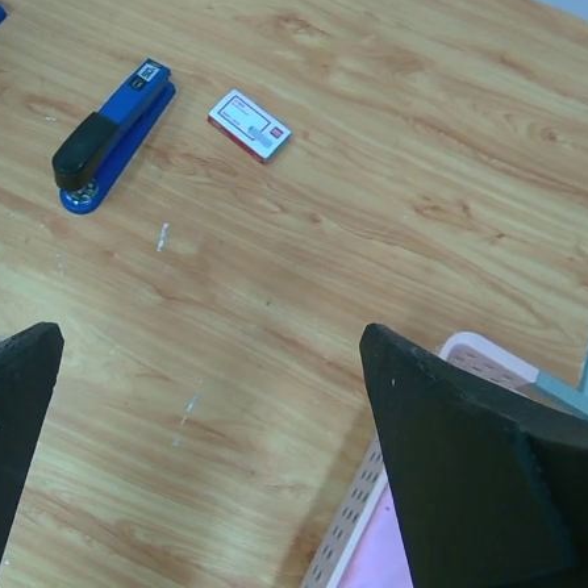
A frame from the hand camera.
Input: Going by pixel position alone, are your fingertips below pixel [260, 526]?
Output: No.
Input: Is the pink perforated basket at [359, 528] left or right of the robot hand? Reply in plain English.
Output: To reach the pink perforated basket at [359, 528], the hand has to go right.
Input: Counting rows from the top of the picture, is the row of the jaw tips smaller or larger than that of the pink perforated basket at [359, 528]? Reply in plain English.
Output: The row number is smaller for the jaw tips.
